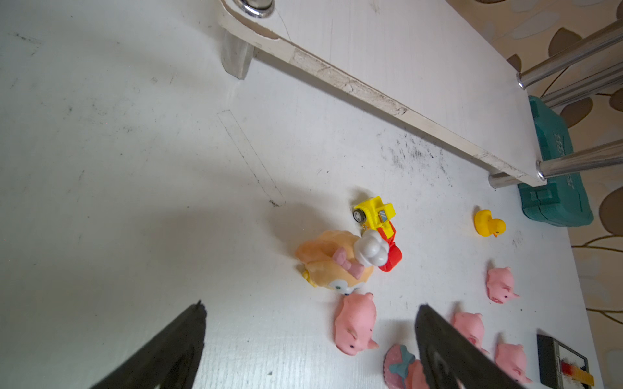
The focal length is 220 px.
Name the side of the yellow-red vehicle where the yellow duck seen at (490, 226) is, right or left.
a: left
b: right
b
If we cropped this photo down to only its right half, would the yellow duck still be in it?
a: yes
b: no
a
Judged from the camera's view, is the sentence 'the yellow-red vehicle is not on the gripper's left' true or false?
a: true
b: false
a
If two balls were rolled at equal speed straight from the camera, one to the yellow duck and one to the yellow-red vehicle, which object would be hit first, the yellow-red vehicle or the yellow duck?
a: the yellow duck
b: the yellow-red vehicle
b
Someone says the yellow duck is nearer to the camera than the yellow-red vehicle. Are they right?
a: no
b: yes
a
